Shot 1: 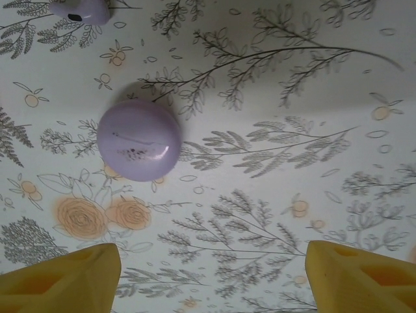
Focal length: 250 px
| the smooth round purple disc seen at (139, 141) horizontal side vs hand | left |
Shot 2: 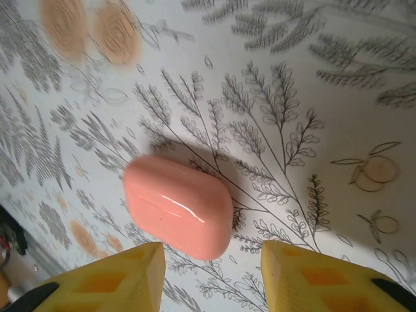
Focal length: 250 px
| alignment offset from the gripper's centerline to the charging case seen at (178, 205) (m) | left: 0.014, then up: 0.010 |
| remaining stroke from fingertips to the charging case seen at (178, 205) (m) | 0.016 |
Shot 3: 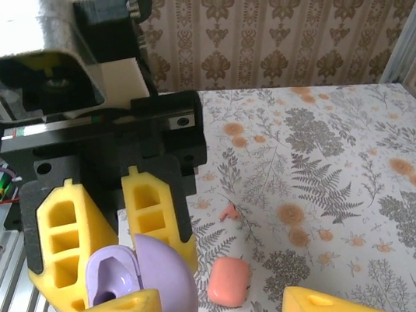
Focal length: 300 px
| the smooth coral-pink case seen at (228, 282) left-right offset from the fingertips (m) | right: 0.011 |
